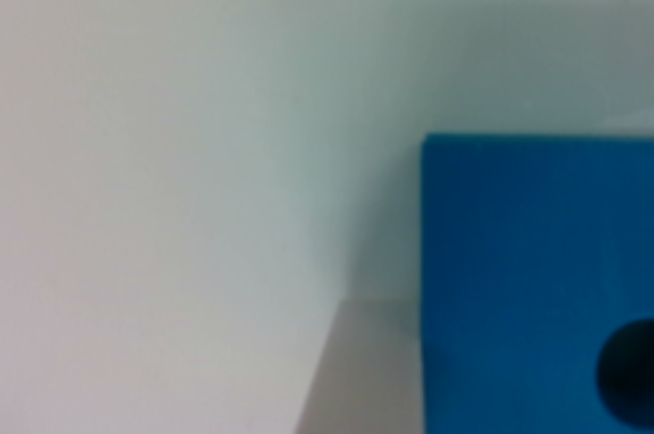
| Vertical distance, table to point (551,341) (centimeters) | 2.8 |
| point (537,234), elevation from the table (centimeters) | 2.8 |
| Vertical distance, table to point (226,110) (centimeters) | 0.0 |
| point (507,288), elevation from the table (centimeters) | 2.8 |
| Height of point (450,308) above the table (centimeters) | 2.7 |
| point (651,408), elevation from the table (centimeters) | 2.3 |
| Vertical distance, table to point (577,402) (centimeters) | 2.8 |
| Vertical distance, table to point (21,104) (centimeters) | 0.0 |
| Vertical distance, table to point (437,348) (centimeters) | 2.8 |
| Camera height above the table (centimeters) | 15.1 |
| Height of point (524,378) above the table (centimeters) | 2.8 |
